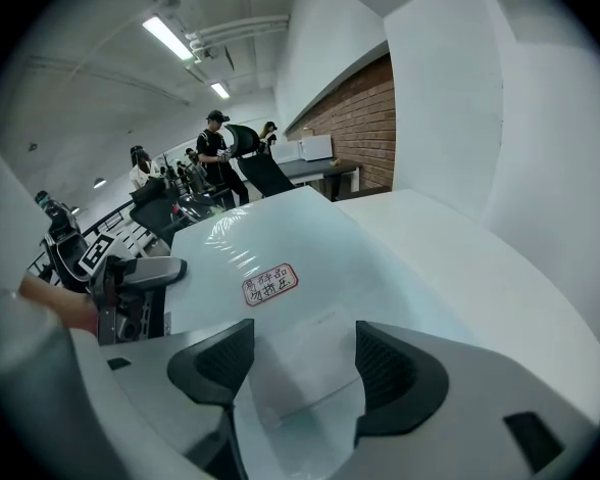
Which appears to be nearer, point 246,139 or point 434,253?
point 434,253

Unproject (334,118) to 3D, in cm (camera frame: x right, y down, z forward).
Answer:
(33.7, -124.5, 132.9)

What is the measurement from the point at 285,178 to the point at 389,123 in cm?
74.1

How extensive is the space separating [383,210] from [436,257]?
208 millimetres

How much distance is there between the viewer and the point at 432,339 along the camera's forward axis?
0.046m

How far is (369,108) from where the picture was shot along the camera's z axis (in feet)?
2.625

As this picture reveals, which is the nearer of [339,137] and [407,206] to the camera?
[407,206]

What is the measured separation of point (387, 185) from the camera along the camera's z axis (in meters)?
0.916

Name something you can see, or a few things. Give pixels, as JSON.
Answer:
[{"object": "label", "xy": [267, 284]}, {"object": "panel", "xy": [291, 239]}]

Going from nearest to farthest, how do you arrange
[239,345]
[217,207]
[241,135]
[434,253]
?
[239,345], [434,253], [241,135], [217,207]

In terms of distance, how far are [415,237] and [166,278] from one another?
0.418 metres

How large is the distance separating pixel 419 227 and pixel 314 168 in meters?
1.113

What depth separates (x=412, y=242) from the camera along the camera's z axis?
10.59 inches

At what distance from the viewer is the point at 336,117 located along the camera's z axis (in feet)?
4.206

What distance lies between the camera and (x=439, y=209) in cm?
35.6

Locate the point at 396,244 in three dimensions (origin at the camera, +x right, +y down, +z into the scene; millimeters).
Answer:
(191, 8, 274)

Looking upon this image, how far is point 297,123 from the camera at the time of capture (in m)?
2.676

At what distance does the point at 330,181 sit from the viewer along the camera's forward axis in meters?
1.123
